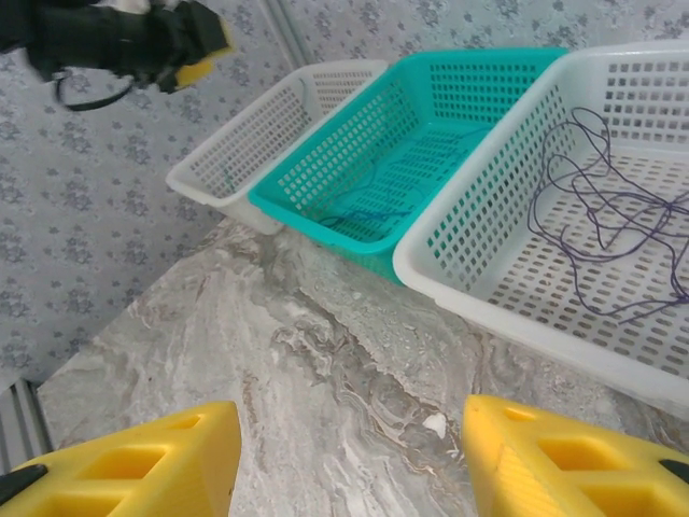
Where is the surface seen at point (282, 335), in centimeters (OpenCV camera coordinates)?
(-7.4, 8.9, 49.2)

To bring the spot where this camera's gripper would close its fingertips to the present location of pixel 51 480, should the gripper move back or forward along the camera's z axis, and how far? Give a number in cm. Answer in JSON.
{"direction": "back", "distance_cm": 3.2}

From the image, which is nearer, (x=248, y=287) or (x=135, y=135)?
(x=248, y=287)

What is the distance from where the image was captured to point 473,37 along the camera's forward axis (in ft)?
1.840

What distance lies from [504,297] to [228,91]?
0.609 m

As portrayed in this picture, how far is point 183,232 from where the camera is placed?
0.768 m

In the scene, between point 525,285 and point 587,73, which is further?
point 587,73

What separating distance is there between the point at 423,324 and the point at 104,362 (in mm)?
461

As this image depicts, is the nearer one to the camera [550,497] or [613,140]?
[550,497]

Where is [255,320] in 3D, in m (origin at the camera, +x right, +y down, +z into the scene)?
(-0.113, 0.077, 0.528)

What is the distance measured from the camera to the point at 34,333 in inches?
25.58

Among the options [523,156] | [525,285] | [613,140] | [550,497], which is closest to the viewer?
[550,497]

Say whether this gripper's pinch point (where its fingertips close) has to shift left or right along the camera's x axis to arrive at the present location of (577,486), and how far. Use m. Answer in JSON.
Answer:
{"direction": "right", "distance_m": 0.031}

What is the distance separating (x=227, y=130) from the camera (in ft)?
2.455

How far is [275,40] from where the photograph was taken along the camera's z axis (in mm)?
784

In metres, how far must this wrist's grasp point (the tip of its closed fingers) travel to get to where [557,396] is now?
0.297

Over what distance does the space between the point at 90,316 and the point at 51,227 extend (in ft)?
0.528

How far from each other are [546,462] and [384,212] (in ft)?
1.672

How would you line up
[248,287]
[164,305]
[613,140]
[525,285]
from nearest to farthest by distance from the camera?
1. [525,285]
2. [613,140]
3. [248,287]
4. [164,305]

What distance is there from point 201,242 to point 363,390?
17.02 inches

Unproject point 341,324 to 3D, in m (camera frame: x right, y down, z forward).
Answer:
(-0.005, 0.073, 0.468)

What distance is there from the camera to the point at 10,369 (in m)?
0.641

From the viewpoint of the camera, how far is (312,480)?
360 mm

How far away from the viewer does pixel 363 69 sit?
685mm

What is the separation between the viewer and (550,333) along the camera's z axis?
0.836ft

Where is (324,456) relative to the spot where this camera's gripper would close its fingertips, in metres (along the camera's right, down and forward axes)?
(-0.020, 0.140, 0.279)

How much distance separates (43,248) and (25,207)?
0.065 m
